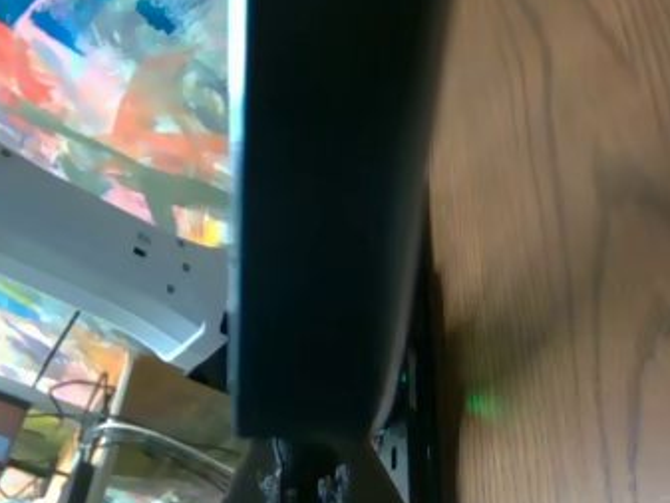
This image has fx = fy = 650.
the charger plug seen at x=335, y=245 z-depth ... 2.6 in
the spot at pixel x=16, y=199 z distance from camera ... 13.0 in
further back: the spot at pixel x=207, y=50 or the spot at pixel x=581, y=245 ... The spot at pixel x=207, y=50
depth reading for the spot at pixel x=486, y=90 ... 21.4 in
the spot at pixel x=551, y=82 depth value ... 18.4 in
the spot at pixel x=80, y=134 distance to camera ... 41.4 in
